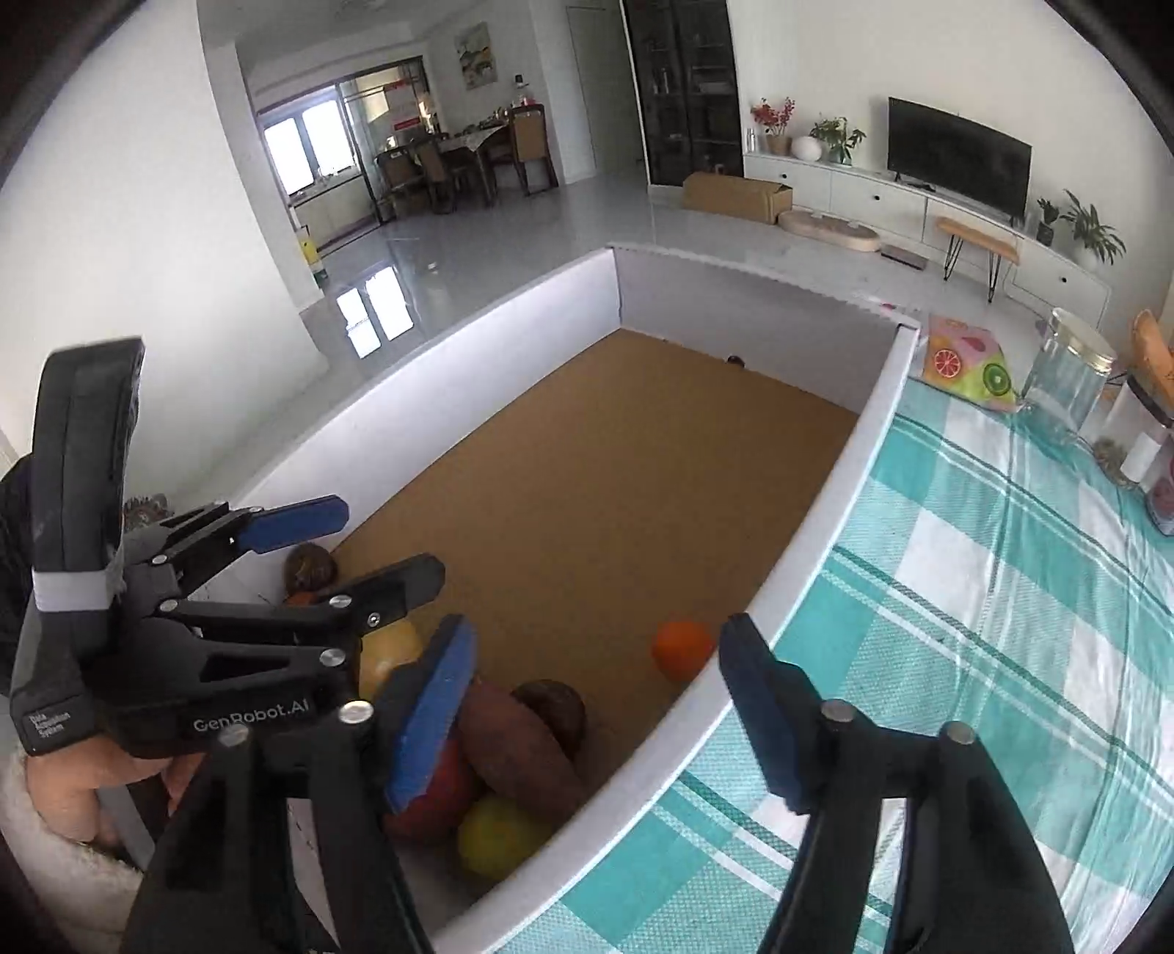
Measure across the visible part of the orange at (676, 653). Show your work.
Physical size ≈ 3.3 cm
Opposite edges: (662, 673), (698, 624)
Size in pixels = √((698 - 662)² + (673 - 624)²) = 61 px
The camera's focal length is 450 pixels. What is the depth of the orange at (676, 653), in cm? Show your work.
Depth = focal length × physical size / size in pixels = 450 × 3.3 / 61 = 24.3 cm
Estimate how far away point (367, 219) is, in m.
3.739
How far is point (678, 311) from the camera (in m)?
0.401
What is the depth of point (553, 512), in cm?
31.5
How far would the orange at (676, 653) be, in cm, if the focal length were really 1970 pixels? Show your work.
Depth = focal length × physical size / size in pixels = 1970 × 3.3 / 61 = 106.6 cm
